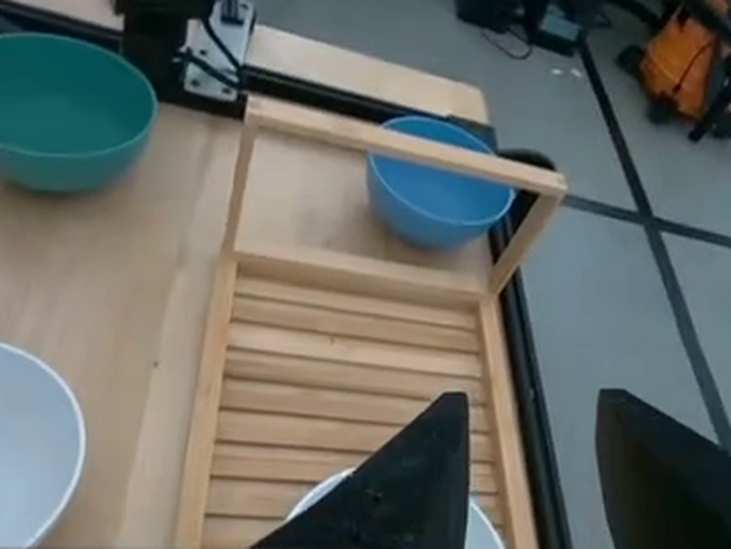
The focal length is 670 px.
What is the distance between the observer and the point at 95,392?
0.490 meters

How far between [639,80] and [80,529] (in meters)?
3.186

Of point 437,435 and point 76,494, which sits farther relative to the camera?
point 76,494

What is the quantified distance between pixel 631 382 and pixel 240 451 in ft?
5.139

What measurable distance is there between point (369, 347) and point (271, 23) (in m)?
2.154

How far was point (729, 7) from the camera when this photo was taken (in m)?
2.551

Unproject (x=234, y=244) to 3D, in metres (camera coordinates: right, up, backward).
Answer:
(-0.104, 0.024, -0.568)

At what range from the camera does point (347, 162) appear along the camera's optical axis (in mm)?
720

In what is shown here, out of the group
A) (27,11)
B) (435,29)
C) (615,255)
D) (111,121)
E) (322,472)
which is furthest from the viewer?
(435,29)

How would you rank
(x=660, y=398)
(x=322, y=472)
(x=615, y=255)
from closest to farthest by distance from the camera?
(x=322, y=472)
(x=660, y=398)
(x=615, y=255)

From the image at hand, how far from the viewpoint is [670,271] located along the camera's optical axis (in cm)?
216.2

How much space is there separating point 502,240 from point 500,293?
6.9 centimetres

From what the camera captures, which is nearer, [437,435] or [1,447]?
[437,435]

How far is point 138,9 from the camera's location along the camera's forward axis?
618mm

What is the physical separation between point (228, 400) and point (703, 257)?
221.8 cm

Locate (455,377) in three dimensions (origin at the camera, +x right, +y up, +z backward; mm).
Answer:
(80, -91, -571)

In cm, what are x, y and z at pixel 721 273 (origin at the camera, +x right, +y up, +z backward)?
(129.4, 0.7, -223.5)

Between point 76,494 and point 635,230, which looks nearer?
point 76,494

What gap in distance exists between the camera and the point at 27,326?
1.673 ft

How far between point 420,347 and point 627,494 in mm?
503

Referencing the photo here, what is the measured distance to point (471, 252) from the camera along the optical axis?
0.676 m

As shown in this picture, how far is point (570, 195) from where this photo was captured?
2280 millimetres

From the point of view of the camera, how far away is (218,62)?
2.368 feet
